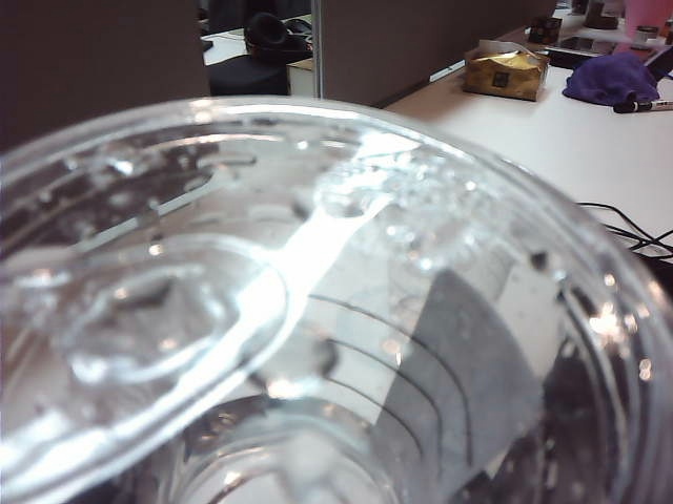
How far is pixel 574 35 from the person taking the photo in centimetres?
126.1

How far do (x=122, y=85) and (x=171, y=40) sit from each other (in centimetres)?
6.6

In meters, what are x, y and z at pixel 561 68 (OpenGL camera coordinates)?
(0.489, 0.420, -1.090)

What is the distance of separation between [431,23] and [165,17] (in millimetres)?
547

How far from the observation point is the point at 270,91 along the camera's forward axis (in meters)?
0.799

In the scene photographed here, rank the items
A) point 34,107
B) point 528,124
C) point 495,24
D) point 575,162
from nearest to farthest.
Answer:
point 34,107
point 575,162
point 528,124
point 495,24

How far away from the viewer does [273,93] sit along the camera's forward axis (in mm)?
805

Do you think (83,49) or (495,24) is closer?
(83,49)

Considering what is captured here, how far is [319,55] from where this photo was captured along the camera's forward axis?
67.8cm

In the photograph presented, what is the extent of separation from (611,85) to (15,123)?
88.4 centimetres

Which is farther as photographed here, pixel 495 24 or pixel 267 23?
pixel 495 24

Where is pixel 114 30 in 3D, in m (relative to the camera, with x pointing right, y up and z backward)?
(-0.193, 0.186, -0.400)

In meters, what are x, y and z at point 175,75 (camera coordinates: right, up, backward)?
(-0.166, 0.174, -0.469)

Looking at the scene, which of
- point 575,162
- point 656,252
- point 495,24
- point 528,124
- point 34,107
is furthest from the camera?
point 495,24

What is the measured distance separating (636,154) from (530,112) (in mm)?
207

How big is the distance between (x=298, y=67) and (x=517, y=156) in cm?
36.4

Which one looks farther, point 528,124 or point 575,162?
point 528,124

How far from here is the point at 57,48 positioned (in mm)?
369

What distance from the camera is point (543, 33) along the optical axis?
1179mm

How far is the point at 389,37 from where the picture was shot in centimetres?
76.4

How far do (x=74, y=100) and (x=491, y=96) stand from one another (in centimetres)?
74.1

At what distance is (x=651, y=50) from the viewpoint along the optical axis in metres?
1.149

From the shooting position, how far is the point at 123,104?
43.5cm
